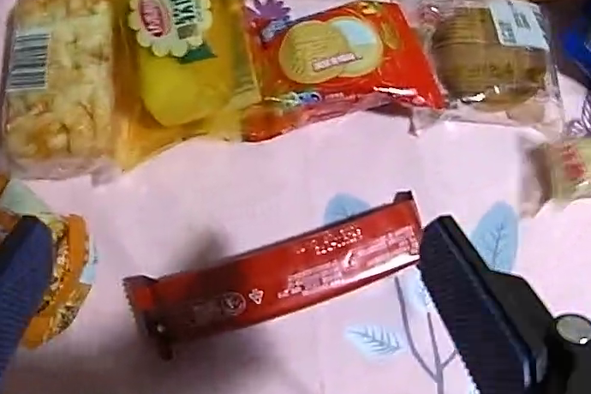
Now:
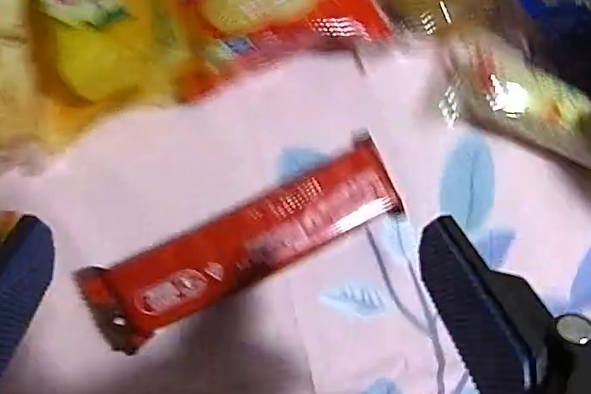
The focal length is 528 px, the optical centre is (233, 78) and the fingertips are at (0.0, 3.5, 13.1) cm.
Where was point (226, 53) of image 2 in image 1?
[295, 102]
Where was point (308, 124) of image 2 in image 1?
[359, 176]
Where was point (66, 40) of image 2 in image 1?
[149, 67]
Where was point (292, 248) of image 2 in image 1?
[328, 285]
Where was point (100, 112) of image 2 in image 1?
[171, 138]
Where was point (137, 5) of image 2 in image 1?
[219, 44]
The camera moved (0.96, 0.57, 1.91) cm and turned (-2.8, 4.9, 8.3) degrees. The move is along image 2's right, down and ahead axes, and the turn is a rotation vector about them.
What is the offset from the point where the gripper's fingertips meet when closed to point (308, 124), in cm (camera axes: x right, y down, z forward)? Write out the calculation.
Same point in image 1: (359, 176)
Lens distortion: too large to triangulate
Estimated depth ≈ 21.4 cm
Right of the camera = (x − centre x) × depth ÷ focal length = (308 − 233) × 21.4 ÷ 528 = 3.0 cm
Down from the camera = (y − centre y) × depth ÷ focal length = (124 − 78) × 21.4 ÷ 528 = 1.9 cm
Offset = (right, down, depth) − fingertips = (3.0, 1.9, 21.4) − (0.0, 3.5, 13.1) = (3.0, -1.6, 8.3) cm
Would closing now pinch that exact spot? no
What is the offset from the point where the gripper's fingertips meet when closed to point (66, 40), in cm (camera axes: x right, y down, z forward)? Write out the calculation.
Same point in image 1: (149, 67)
Lens distortion: too large to triangulate
Estimated depth ≈ 18.8 cm
Right of the camera ≈ -6.2 cm
Down from the camera ≈ -1.4 cm
Offset = (right, down, depth) − fingertips = (-6.2, -1.4, 18.8) − (0.0, 3.5, 13.1) = (-6.2, -4.9, 5.7) cm
Would closing now pinch that exact spot? no
